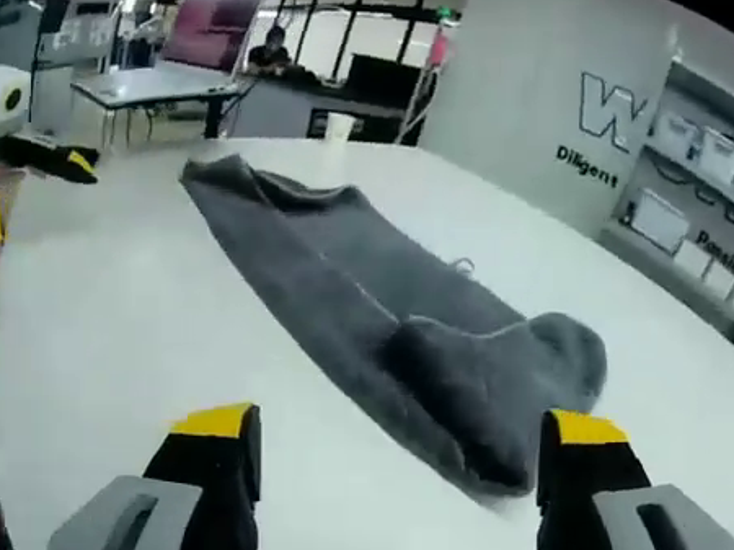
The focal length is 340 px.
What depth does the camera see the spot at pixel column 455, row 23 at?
That's 284.5 cm.
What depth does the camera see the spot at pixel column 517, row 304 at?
That's 42.1 cm.
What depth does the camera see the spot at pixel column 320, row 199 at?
That's 47.5 cm.
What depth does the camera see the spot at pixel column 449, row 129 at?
That's 264.6 cm.
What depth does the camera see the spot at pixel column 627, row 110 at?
That's 174.4 cm.
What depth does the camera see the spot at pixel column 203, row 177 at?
That's 44.5 cm.
